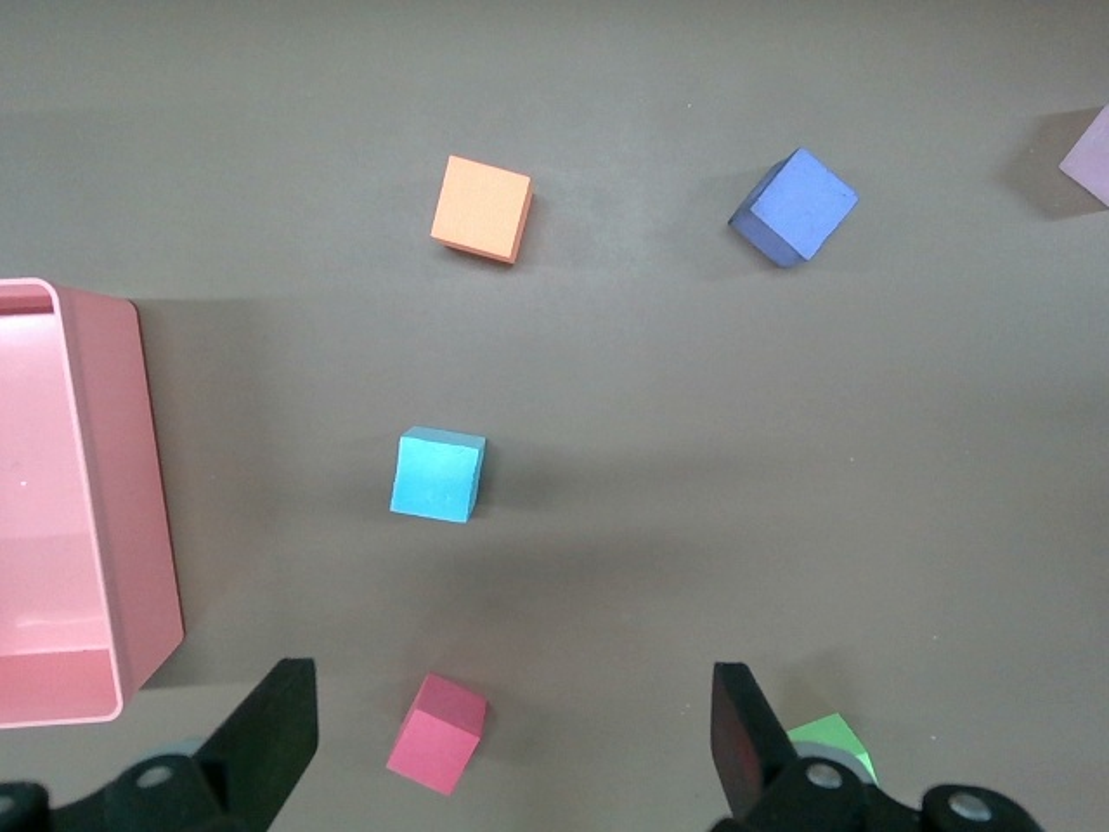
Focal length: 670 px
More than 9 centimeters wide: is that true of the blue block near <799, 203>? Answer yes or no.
no
